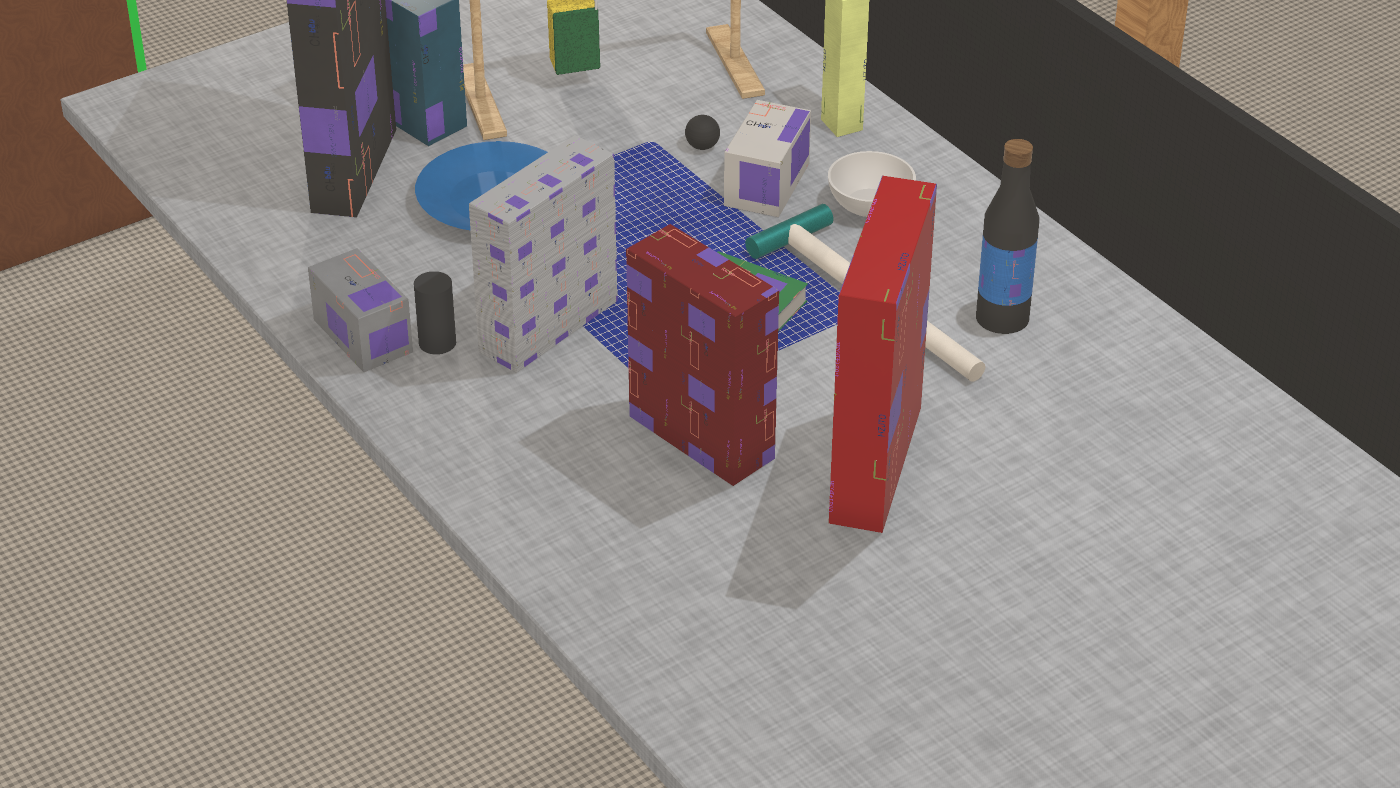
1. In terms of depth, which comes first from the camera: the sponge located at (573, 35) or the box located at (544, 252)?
The box
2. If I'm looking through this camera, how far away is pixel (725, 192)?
3.11 m
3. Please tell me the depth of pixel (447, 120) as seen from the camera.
3.22 m
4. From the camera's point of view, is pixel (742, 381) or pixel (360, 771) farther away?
Pixel (360, 771)
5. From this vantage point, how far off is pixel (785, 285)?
2.97 m
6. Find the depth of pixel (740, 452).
2.72 m
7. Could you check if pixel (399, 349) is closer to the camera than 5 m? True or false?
True
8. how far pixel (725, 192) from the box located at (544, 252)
0.36 m
